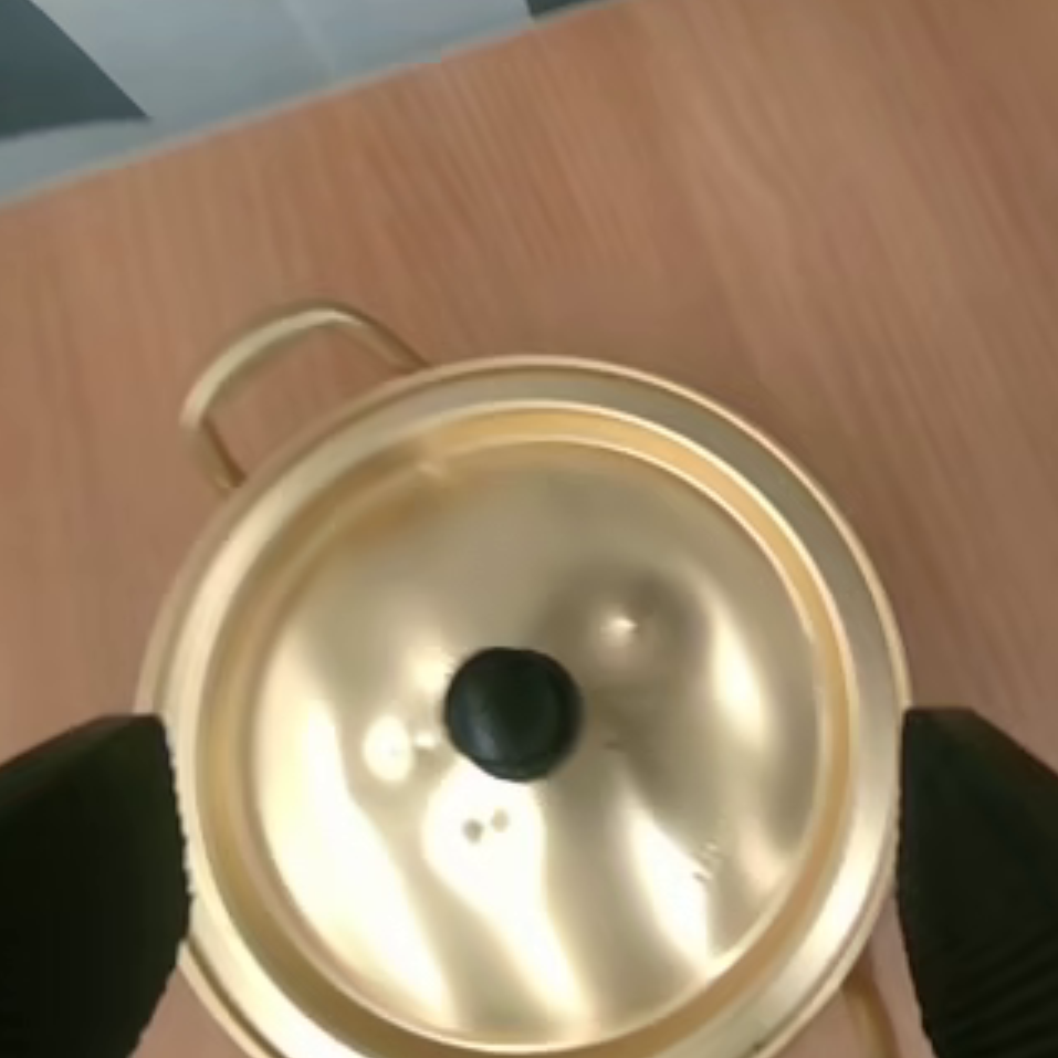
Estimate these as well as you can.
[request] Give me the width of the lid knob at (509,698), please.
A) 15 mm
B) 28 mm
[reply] B
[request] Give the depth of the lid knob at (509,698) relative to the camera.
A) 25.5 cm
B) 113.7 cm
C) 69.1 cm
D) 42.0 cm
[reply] A
